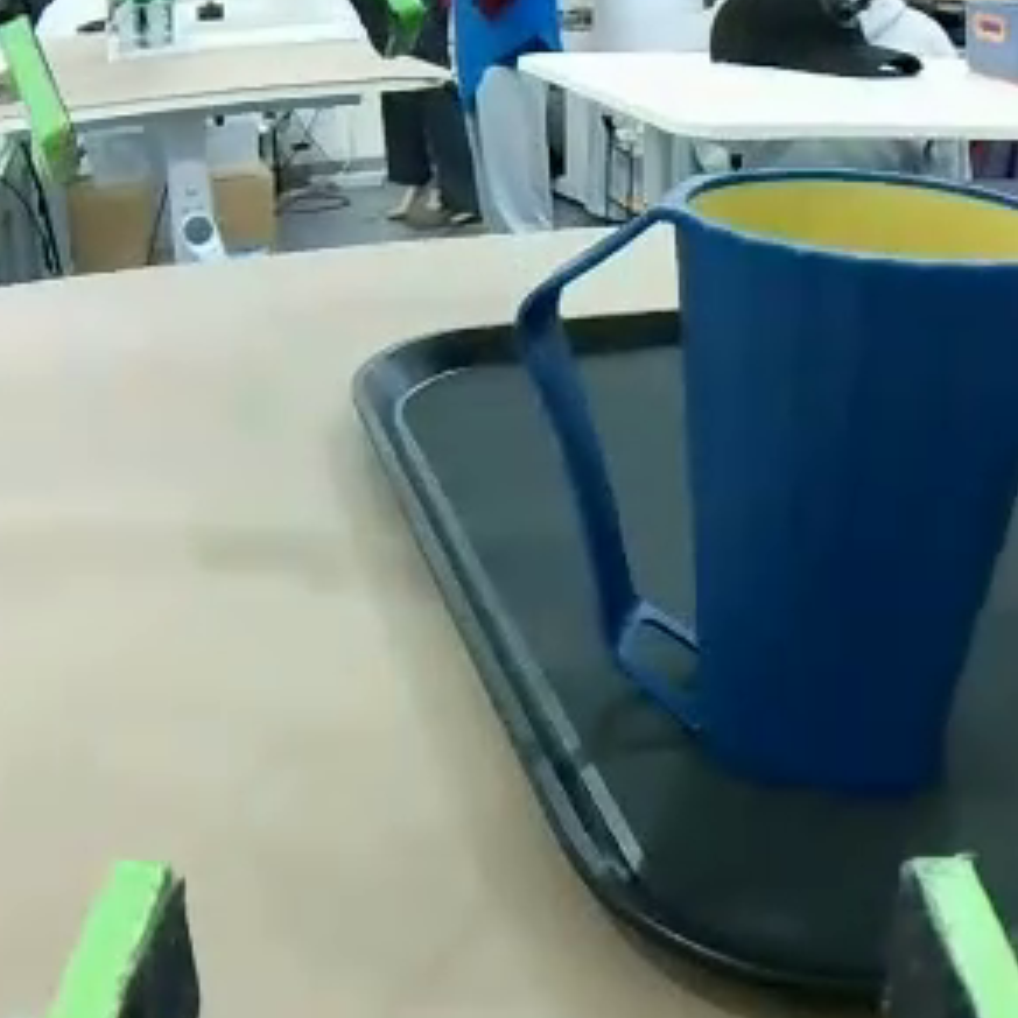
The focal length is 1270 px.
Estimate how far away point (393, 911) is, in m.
0.235
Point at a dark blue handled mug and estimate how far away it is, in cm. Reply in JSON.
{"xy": [869, 320], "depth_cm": 20.1}
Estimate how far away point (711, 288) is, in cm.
21.7
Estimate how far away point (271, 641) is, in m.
0.318
